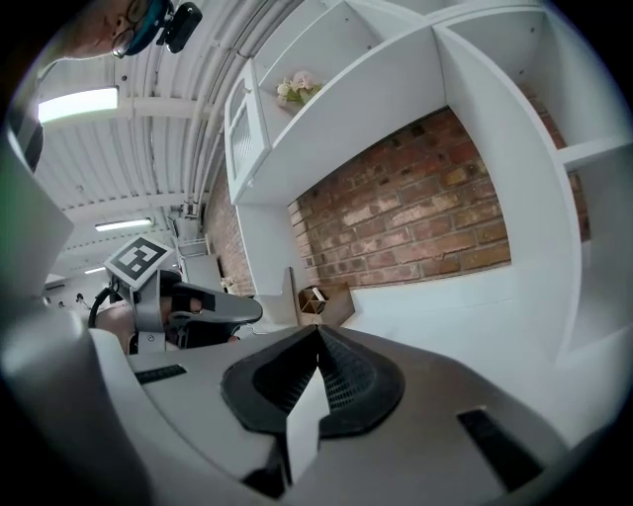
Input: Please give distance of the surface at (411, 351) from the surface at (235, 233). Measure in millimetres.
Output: They're about 1689 mm apart.
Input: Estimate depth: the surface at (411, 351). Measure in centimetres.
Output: It's 6.1 cm away.
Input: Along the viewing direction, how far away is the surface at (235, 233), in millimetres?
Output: About 1459 mm from the camera.
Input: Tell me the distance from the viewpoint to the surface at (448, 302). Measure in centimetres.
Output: Roughly 30.2 cm from the viewpoint.
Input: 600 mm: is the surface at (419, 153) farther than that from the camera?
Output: No.
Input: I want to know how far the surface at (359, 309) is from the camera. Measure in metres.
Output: Somewhere near 0.490 m.
